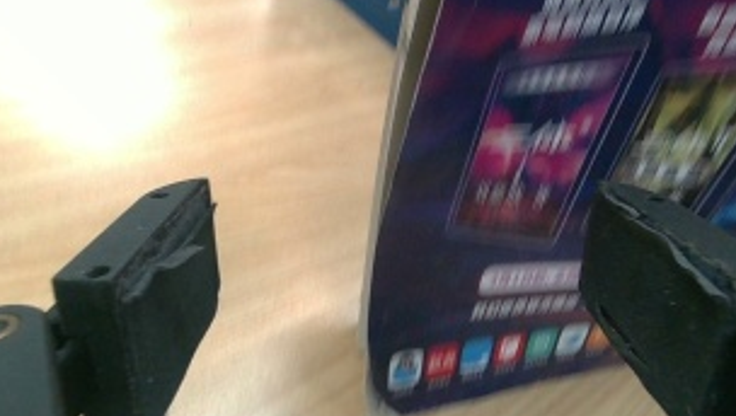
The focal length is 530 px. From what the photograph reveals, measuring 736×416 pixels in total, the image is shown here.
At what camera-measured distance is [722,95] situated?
0.146 m

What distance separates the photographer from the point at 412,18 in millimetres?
124

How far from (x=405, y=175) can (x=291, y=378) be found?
100 mm

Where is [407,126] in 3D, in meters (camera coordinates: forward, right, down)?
(0.132, 0.010, -0.020)

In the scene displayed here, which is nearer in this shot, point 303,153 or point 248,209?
point 248,209

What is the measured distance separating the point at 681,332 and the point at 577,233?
9.2 cm

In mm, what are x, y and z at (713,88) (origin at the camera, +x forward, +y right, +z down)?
(144, 95, -33)

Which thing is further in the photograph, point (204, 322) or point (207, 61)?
point (207, 61)

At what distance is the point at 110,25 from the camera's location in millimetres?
333

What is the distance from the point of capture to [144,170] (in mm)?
254

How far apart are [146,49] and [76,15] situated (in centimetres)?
5.5

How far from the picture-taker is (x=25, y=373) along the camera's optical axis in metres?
0.060

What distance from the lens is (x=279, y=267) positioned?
231 mm

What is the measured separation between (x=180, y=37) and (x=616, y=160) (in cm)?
28.5

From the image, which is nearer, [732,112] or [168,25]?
[732,112]

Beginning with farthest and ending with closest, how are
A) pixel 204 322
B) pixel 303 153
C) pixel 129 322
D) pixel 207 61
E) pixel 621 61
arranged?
pixel 207 61
pixel 303 153
pixel 621 61
pixel 204 322
pixel 129 322

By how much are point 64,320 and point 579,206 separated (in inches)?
5.55

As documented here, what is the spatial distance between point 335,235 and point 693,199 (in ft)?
0.481

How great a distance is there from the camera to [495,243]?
6.38 inches

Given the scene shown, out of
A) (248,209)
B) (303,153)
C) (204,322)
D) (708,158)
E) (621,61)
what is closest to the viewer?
(204,322)

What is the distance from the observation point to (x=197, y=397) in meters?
0.184

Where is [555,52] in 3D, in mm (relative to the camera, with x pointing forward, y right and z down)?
(128, 46, -38)

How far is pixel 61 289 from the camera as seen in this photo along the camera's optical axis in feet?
0.225
